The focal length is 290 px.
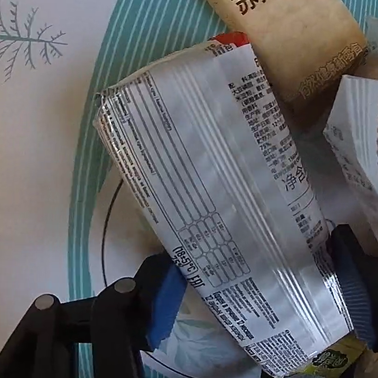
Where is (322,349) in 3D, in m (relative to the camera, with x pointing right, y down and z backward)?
(0.059, 0.081, -0.114)

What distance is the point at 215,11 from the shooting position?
11.8 centimetres

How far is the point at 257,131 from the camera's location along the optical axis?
9.2 centimetres

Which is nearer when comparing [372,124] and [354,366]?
[372,124]

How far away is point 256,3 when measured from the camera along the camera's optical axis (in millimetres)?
106

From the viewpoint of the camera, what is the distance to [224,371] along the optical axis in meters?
0.159

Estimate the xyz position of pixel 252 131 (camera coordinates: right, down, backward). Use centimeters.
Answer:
(2.1, -1.9, -9.2)

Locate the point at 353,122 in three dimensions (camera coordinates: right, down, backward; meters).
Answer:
(0.044, -0.018, -0.068)

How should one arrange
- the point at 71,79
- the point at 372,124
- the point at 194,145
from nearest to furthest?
the point at 372,124
the point at 194,145
the point at 71,79

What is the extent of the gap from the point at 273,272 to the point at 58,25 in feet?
0.466

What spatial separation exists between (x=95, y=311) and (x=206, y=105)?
0.234 feet

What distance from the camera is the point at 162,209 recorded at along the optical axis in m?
0.097

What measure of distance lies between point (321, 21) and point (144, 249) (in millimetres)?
138

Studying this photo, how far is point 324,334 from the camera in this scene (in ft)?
0.368

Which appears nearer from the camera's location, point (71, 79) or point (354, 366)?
point (71, 79)

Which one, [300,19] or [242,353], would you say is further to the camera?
[242,353]

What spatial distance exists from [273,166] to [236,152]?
1.4 cm

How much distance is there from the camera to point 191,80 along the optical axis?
0.087 m

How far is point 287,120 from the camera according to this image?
0.429 ft

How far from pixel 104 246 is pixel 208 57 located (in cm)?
9.6

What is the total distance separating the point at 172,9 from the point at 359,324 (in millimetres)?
148

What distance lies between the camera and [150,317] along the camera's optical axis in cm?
7.9

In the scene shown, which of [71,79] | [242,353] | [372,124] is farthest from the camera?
[242,353]
